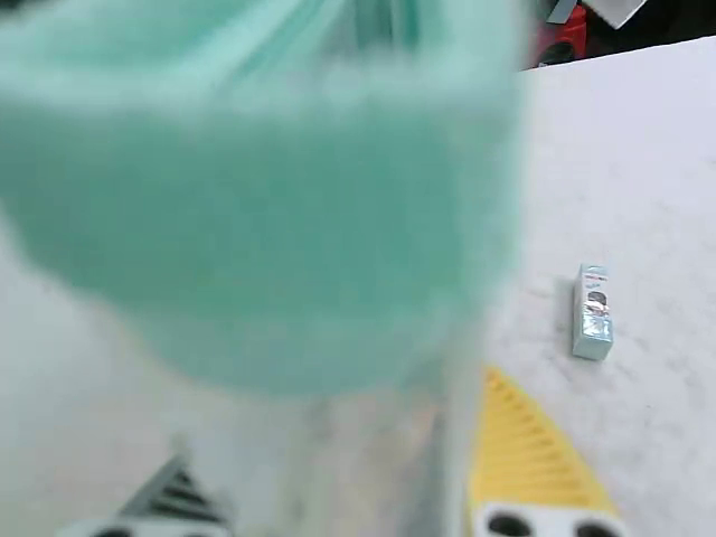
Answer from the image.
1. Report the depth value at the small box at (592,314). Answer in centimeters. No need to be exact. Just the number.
27
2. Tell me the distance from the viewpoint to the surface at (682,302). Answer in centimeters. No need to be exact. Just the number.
28
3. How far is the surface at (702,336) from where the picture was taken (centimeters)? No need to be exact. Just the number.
27
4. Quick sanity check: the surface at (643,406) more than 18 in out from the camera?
No.
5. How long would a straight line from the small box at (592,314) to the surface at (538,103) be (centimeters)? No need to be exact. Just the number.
24
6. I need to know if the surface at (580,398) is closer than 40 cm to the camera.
Yes.
